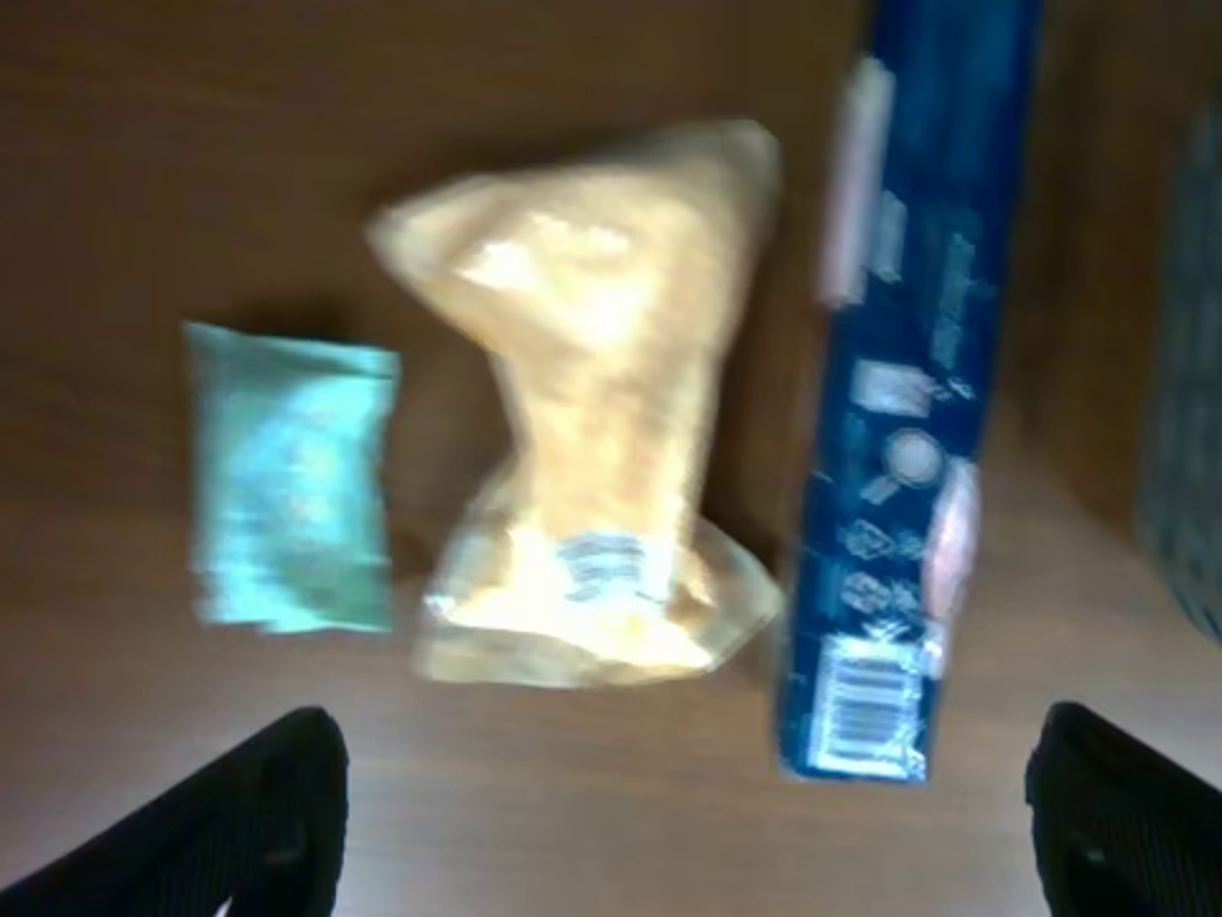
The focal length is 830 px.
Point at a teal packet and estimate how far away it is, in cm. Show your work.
Position in the image: (296, 396)
Opposite edges: (281, 633), (293, 340)
Apparent size = √((293 − 281)² + (633 − 340)²) = 293 px
Real size ≈ 11.4 cm
Depth = focal length × real size / apparent size = 830 × 11.4 / 293 = 32.3 cm
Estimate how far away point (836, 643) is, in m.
0.27
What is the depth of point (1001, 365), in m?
0.34
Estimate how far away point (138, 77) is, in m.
0.33
